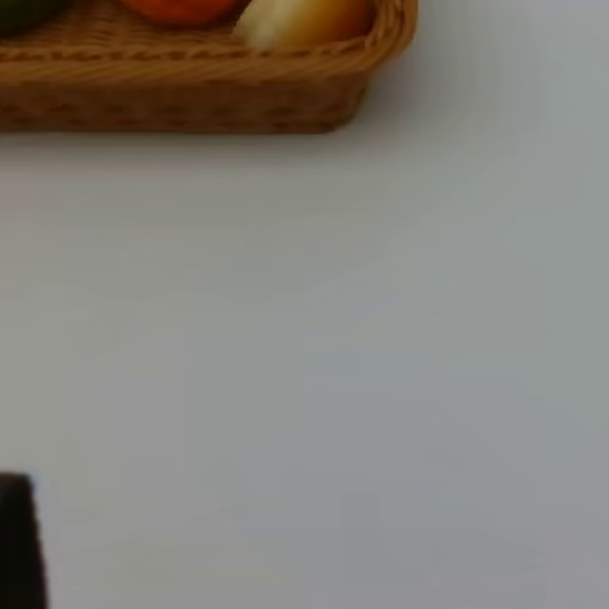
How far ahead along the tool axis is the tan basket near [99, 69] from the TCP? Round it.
0.37 meters
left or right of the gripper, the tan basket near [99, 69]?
left
